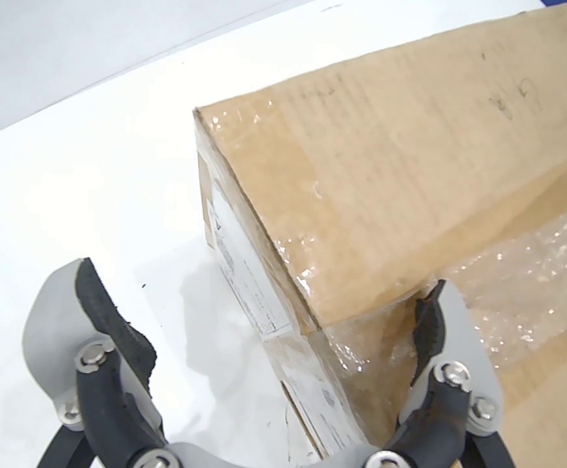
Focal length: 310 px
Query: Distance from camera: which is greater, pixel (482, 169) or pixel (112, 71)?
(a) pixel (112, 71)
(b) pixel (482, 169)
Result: (a) pixel (112, 71)
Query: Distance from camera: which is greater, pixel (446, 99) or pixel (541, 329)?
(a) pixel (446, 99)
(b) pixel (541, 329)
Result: (a) pixel (446, 99)
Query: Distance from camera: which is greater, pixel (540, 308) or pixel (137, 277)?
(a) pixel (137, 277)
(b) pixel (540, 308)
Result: (a) pixel (137, 277)
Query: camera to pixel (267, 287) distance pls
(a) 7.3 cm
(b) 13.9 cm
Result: (b) 13.9 cm
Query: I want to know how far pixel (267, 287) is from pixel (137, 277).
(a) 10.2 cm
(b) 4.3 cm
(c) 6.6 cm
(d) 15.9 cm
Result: (d) 15.9 cm
